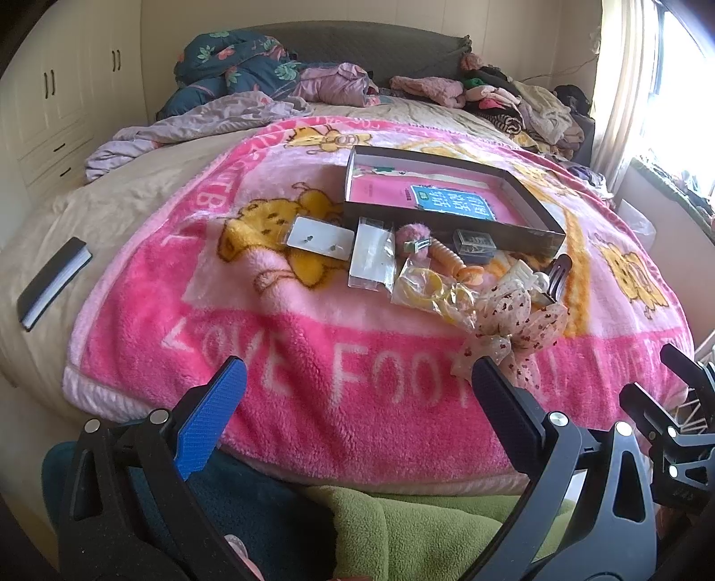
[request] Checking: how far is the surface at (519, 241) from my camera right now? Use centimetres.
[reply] 30.1 cm
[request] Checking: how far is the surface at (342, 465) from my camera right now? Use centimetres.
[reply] 17.1 cm
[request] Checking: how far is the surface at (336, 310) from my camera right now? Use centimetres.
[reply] 23.5 cm
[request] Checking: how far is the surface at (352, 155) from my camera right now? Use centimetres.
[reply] 42.8 cm
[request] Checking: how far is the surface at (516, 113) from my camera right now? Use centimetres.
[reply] 131.2 cm
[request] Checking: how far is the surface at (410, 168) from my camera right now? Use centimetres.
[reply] 46.2 cm
